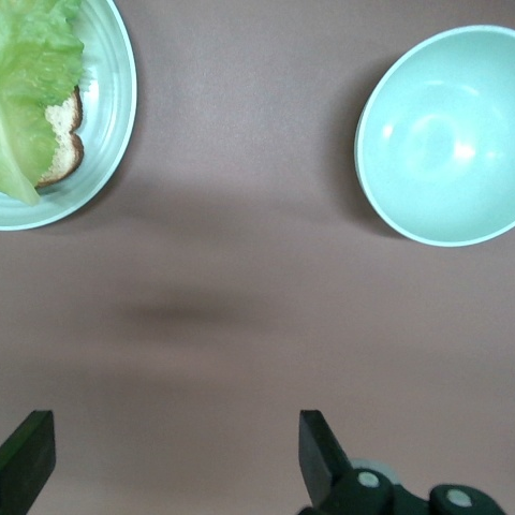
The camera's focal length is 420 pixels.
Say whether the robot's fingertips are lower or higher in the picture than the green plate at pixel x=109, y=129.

In the picture, the robot's fingertips appear lower than the green plate at pixel x=109, y=129.

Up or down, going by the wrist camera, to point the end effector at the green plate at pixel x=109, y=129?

Go up.

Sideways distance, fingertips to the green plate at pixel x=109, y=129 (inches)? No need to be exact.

2 inches left or so.

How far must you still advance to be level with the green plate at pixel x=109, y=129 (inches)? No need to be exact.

That'd be 6 inches.

